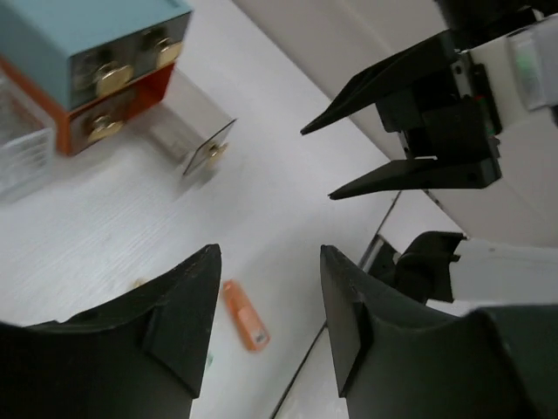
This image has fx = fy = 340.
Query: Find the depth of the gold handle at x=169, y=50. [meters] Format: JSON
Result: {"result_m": 0.371}
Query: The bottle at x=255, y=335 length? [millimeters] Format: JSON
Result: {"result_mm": 86}
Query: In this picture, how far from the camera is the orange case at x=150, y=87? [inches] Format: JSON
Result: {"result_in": 16.8}
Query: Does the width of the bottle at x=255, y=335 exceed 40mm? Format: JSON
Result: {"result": false}
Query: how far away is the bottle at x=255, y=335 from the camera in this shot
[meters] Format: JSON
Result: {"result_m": 0.383}
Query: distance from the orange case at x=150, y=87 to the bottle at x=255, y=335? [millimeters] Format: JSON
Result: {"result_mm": 328}
